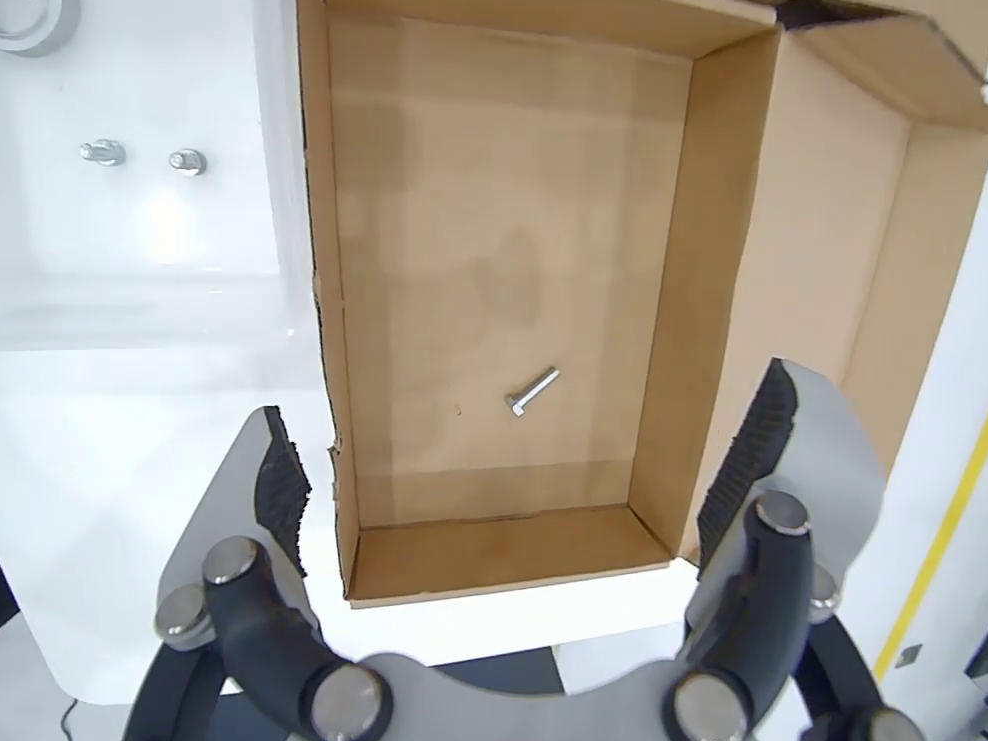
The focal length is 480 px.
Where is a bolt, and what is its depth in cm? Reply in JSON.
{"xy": [528, 390], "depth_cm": 31.9}
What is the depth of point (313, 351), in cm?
28.8
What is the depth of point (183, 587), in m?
0.079
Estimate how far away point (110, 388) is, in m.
0.271
